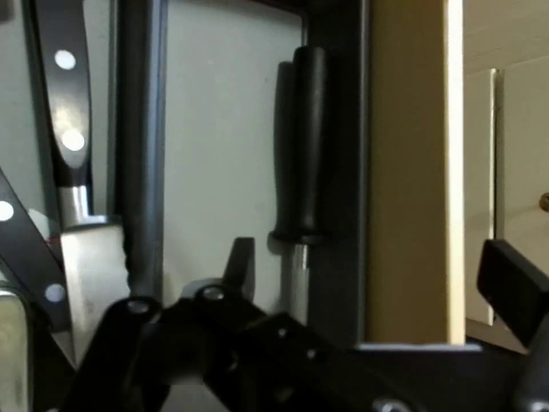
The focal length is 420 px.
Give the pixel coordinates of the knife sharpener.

(310, 143)

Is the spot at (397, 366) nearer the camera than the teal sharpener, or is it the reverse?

No teal sharpener visible

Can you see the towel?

No

